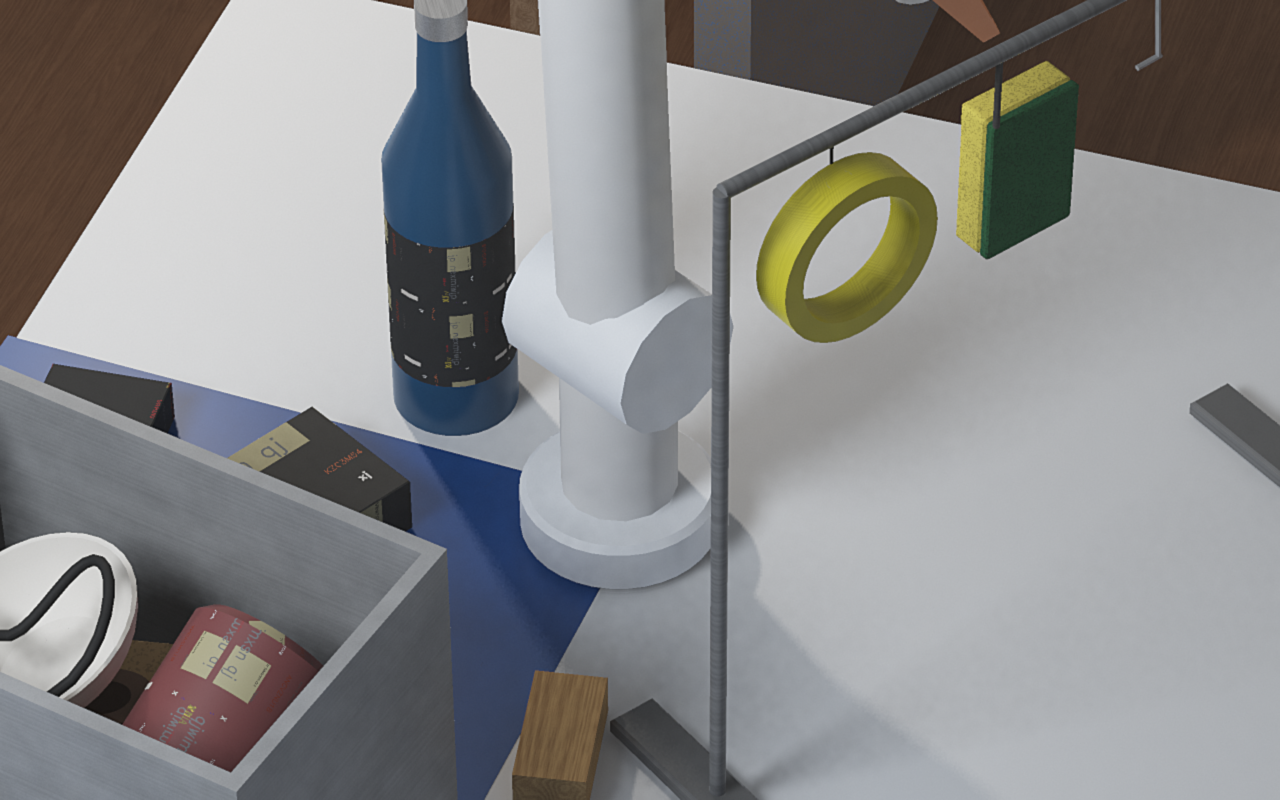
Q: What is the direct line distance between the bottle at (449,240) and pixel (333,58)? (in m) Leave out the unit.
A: 0.40
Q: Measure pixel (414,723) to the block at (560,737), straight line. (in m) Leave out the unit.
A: 0.15
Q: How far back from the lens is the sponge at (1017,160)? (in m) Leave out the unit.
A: 2.73
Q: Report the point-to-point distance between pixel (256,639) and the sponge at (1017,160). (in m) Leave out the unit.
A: 0.47
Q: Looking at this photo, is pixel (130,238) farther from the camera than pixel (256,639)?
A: Yes.
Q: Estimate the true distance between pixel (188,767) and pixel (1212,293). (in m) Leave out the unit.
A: 0.86
